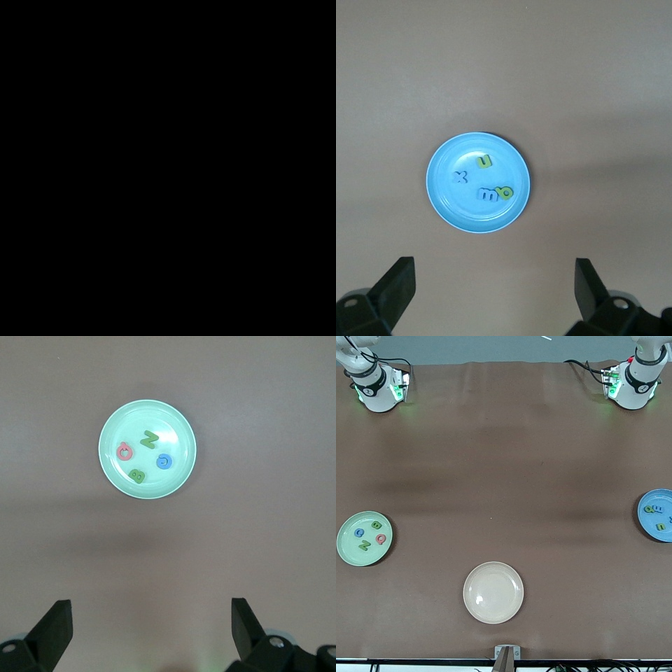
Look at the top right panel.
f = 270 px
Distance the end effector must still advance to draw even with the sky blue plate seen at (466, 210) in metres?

Around 0.385 metres

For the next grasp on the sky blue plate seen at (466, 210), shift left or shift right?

Left

